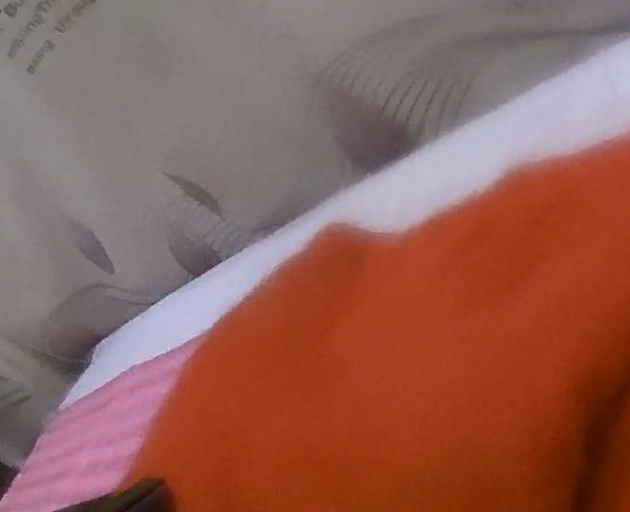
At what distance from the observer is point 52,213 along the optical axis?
68.6cm

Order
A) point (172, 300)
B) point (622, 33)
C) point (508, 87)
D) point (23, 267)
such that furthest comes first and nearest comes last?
point (23, 267)
point (172, 300)
point (508, 87)
point (622, 33)

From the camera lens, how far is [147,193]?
1.931ft

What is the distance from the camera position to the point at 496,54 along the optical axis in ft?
1.200

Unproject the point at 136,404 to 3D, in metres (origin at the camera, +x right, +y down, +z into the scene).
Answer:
(-0.140, 0.112, 0.524)

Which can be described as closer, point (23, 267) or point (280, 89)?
point (280, 89)

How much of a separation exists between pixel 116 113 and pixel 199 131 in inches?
3.01

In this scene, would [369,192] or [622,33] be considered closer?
[622,33]

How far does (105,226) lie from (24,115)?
13.7 cm

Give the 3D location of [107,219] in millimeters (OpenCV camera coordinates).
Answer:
(-198, -37, 652)

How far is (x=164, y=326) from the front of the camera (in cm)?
62.2

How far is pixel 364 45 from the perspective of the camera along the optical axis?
40.0 cm

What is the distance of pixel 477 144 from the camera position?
364mm

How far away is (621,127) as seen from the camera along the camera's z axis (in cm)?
26.2

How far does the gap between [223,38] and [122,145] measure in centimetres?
15.9

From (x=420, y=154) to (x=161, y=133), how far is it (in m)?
0.211

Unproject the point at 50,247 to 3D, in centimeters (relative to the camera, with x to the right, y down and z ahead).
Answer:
(-29.0, -1.3, 73.4)

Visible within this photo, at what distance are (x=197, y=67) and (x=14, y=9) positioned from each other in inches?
5.31

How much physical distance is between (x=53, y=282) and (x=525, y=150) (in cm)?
61.3

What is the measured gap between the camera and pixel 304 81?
0.436m

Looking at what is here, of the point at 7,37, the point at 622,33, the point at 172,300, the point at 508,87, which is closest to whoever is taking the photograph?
the point at 622,33

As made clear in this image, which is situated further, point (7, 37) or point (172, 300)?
point (172, 300)

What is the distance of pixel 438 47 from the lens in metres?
0.380
